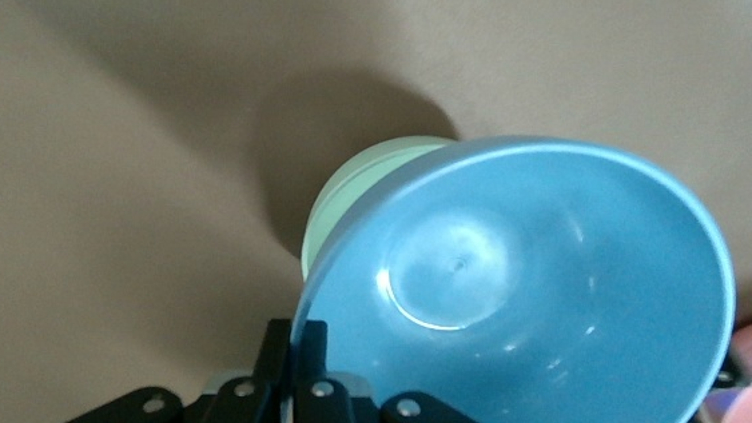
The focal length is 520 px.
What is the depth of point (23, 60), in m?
0.266
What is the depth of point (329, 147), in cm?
30.8
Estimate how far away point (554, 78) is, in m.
0.306
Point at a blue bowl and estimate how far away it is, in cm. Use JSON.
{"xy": [533, 282], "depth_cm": 19.6}
